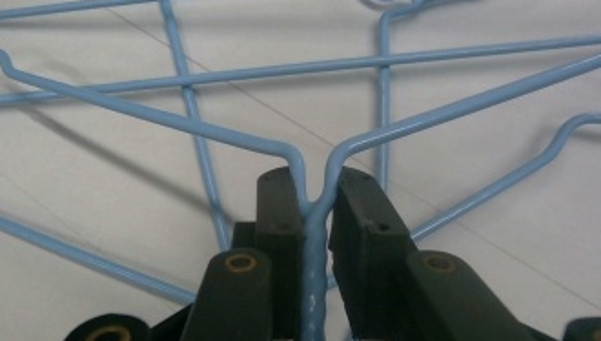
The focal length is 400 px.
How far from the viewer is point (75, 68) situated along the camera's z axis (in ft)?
0.60

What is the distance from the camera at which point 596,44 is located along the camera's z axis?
7.43 inches

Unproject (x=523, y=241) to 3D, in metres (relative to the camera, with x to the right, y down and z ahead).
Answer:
(0.087, 0.028, 0.160)

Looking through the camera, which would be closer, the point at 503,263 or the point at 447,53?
the point at 503,263

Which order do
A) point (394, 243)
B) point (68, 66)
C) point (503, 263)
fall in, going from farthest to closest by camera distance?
1. point (68, 66)
2. point (503, 263)
3. point (394, 243)

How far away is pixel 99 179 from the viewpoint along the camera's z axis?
16.5 centimetres

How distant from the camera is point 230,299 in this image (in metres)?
0.06

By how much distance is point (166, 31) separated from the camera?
0.19m

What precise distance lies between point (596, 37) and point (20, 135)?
26.5 cm

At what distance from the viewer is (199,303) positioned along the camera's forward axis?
0.06 meters

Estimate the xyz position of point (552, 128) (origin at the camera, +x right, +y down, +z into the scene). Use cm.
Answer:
(10.7, -1.8, 17.5)

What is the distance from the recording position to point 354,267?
0.08 meters

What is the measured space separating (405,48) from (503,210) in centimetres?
8.3

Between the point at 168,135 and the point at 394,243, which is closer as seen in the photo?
the point at 394,243

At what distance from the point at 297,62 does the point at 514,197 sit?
0.11 metres

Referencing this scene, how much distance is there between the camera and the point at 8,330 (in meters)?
0.14

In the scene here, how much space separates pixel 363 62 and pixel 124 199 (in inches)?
4.77

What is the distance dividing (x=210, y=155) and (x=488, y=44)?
0.14 meters

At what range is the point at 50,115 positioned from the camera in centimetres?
17.4

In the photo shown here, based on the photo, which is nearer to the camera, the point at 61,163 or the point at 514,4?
the point at 61,163

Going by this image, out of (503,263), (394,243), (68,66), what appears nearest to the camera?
(394,243)

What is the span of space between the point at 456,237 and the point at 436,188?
21 mm

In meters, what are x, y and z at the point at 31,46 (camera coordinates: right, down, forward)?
(-0.132, -0.061, 0.186)
